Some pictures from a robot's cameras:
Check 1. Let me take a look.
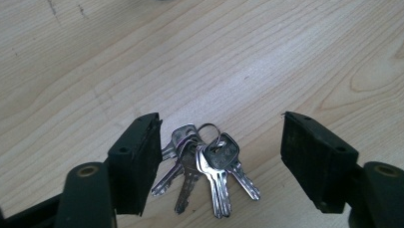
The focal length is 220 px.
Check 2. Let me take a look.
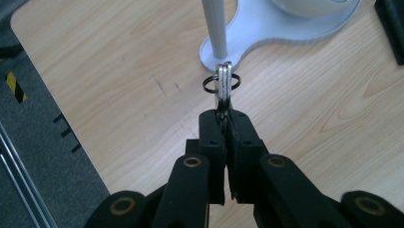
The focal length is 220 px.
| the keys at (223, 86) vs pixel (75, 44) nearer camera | the keys at (223, 86) |
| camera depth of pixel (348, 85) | 28.0 cm |
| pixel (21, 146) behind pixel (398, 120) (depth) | 72.6 cm |
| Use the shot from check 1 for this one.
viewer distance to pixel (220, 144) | 15.2 cm |
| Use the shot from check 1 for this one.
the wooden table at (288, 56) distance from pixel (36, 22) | 20.3 cm |
